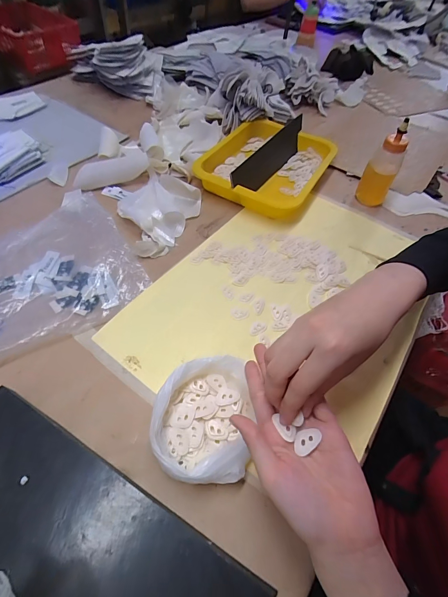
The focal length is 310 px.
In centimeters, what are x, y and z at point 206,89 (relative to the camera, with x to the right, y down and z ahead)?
(-4.1, -49.5, 73.3)

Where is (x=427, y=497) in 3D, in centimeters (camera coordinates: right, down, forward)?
(19.8, 19.4, 30.1)

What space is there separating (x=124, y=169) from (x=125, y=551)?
0.509m

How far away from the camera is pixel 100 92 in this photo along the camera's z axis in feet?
2.402

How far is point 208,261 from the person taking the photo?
45.0 cm

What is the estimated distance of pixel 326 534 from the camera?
21.9 centimetres

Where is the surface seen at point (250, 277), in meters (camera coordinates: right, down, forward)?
(0.037, -0.030, 0.436)

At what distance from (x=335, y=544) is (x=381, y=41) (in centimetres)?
158.0

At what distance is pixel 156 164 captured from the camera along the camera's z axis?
1.750 ft

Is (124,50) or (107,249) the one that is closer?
(107,249)

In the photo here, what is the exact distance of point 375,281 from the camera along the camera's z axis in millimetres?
285

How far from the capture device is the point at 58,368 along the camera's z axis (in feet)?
1.129

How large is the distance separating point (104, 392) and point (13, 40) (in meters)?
2.043

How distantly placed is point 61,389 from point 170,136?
0.526 meters

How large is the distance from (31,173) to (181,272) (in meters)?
0.336

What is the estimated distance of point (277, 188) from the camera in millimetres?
549

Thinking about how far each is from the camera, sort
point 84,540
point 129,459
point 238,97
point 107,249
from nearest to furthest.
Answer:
point 84,540
point 129,459
point 107,249
point 238,97

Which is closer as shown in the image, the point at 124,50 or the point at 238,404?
the point at 238,404

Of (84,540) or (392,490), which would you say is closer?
(84,540)

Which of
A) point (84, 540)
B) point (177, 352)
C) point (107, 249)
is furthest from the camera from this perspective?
point (107, 249)

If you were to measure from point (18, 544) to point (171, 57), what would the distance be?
0.984 meters

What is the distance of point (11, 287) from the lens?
0.390 metres

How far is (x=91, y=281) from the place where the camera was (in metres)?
0.407
